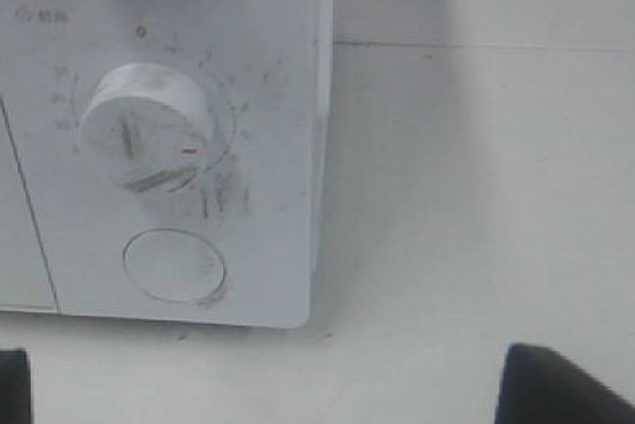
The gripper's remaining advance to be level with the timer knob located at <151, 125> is 0.113 metres.
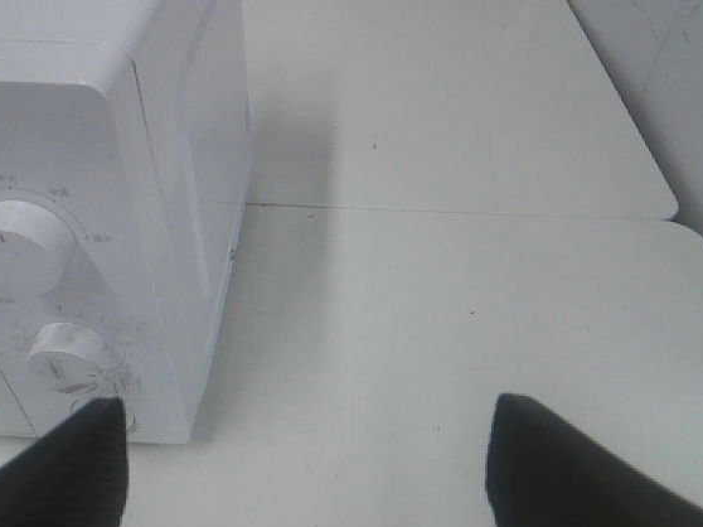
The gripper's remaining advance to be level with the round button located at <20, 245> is 0.137 metres.
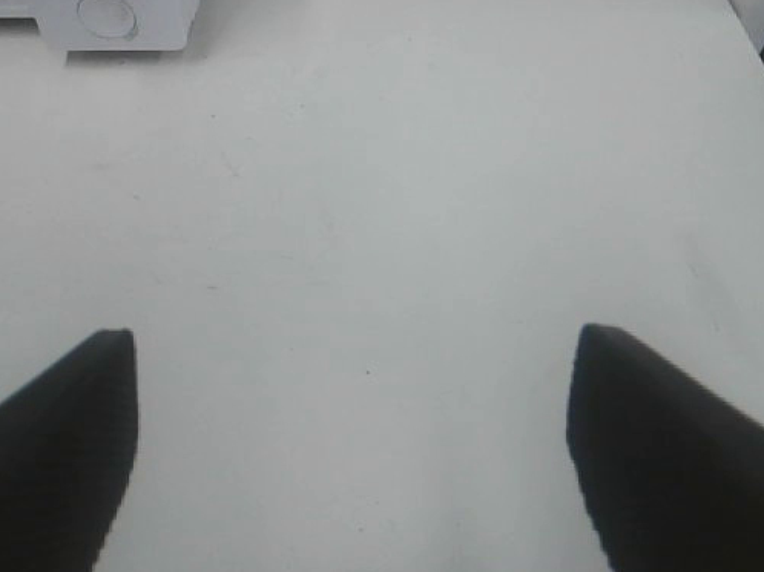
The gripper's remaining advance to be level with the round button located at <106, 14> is 0.399 metres.
